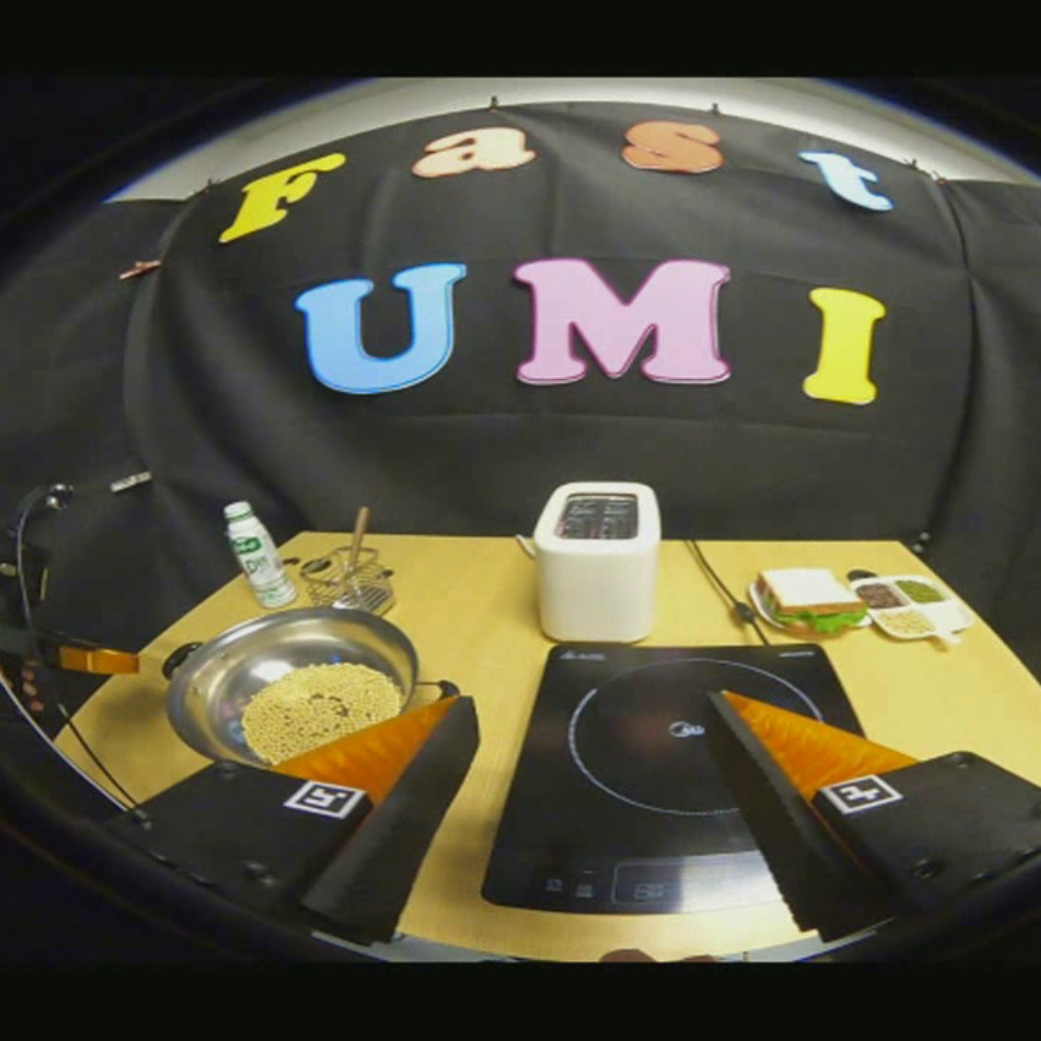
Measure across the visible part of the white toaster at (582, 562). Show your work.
Physical size ≈ 11.7 cm
Edges: (537, 562), (658, 562)
Size in pixels = 658 - 537 = 121 px
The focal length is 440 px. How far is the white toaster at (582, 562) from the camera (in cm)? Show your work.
Distance = focal length * physical size / size in pixels = 440 * 11.7 / 121 = 42.5 cm
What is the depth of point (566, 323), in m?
0.671
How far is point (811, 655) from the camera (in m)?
0.398
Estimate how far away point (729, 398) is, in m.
0.730
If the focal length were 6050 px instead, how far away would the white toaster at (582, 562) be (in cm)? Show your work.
Distance = focal length * physical size / size in pixels = 6050 * 11.7 / 121 = 585.0 cm
